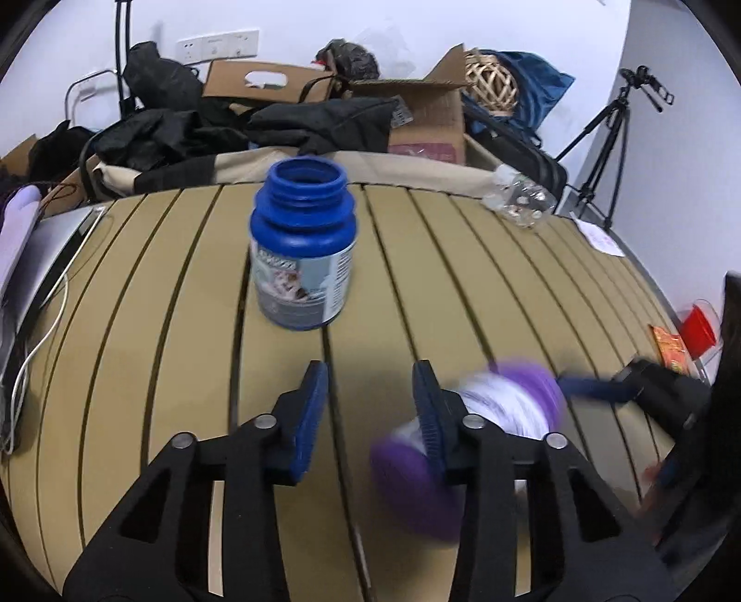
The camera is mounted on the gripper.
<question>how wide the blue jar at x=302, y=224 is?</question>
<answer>5.4 cm</answer>
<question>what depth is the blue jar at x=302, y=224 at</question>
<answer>12.9 cm</answer>
